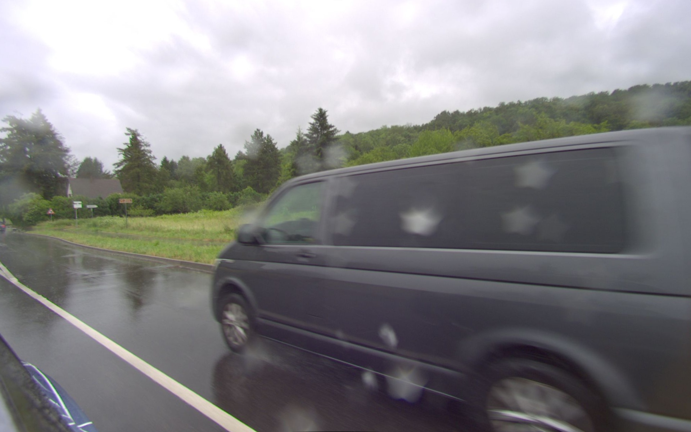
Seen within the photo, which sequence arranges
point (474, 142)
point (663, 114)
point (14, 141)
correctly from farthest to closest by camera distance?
point (14, 141), point (474, 142), point (663, 114)

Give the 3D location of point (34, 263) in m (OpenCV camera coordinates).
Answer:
(-9.45, 1.47, 11.09)

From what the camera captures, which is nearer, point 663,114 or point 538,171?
point 663,114

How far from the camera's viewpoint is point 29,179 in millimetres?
70640

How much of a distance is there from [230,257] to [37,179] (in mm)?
89500

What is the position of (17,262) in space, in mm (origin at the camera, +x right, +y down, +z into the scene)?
(-10284, 1486, 11430)

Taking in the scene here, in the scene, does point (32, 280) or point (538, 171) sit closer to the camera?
point (32, 280)

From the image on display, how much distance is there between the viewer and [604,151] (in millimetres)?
44052

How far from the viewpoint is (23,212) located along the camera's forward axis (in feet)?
190

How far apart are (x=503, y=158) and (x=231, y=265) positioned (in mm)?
50610

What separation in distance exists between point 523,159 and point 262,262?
65.6 meters

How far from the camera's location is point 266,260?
9.41 meters

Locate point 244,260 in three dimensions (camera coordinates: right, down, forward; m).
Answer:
(-2.43, 1.13, 9.12)

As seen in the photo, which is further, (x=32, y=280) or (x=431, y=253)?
(x=431, y=253)

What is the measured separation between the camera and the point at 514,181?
4969 cm

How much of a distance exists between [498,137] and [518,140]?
15.7m

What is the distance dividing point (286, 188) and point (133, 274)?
41168 mm

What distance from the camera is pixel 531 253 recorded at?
6.51 feet

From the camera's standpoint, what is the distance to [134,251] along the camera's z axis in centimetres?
1433

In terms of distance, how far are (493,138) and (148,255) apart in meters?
53.1

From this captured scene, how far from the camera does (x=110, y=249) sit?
16039mm

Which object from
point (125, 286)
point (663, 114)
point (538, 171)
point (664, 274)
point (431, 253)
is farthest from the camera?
point (538, 171)

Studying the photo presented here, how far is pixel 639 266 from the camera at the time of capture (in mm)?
1681
